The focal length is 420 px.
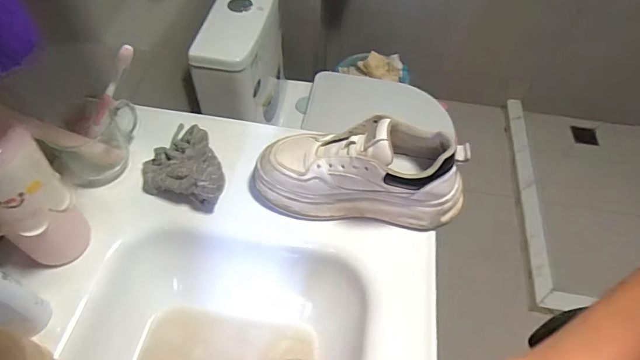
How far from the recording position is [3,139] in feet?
1.192

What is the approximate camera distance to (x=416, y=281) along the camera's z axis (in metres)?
0.534

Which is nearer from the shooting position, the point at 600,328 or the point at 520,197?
the point at 600,328

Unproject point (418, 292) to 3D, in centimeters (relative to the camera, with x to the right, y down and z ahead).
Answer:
(12.5, 14.2, 53.5)

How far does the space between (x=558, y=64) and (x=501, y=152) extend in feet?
1.255

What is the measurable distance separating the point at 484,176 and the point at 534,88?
41.9cm

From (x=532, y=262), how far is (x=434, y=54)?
81.1 centimetres

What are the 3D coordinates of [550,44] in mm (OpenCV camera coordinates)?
(832, -488, 1528)

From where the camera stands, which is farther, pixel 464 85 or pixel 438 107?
pixel 464 85

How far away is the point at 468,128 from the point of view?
163.5 centimetres

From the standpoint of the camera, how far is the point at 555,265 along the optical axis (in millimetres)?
1380

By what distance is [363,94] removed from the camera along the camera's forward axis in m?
1.228

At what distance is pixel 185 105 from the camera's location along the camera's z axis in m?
0.924

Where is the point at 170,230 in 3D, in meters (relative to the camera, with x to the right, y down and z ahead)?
(-0.186, 0.063, 0.528)

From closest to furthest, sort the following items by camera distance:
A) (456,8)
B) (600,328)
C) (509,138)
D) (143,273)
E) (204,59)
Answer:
(600,328)
(143,273)
(204,59)
(456,8)
(509,138)

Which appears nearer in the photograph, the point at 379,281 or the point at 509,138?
the point at 379,281

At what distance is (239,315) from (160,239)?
0.144 m

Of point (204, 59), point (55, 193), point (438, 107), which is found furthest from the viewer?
point (438, 107)

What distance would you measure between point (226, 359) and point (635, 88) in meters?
1.707

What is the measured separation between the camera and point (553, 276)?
135.7 cm

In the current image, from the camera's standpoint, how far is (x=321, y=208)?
0.522m

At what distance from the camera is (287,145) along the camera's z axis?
0.516 meters

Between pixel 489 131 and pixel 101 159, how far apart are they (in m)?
1.447
